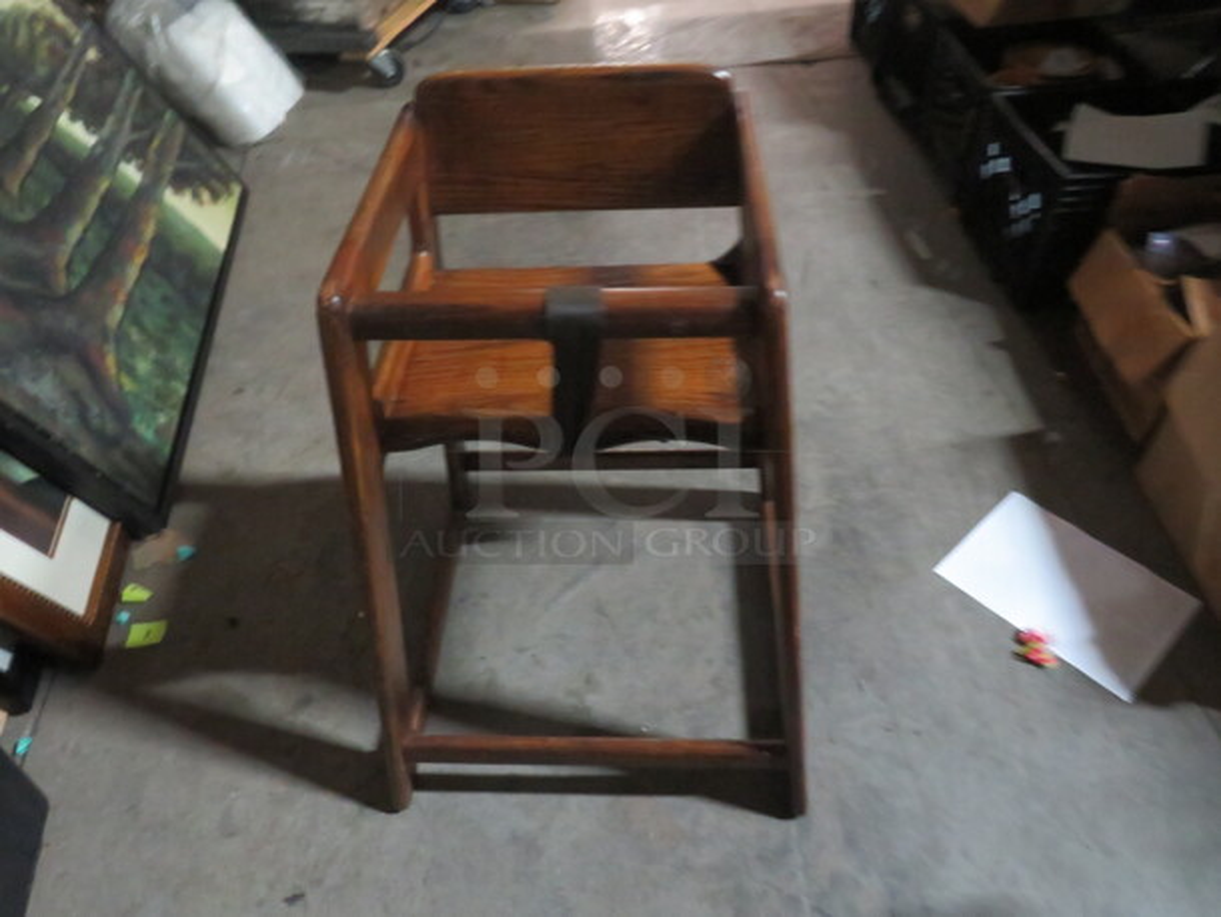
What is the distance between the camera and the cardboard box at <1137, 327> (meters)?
1.89
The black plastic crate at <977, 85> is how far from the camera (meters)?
2.26
